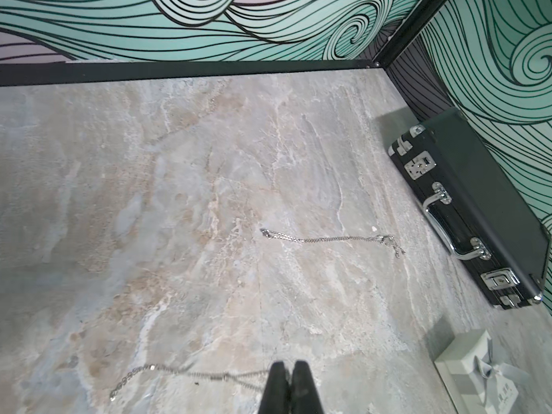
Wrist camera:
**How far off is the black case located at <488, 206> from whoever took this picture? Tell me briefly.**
The depth is 388mm.

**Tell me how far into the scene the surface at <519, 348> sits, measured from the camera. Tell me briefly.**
Looks like 390mm.

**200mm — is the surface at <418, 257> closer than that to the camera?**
no

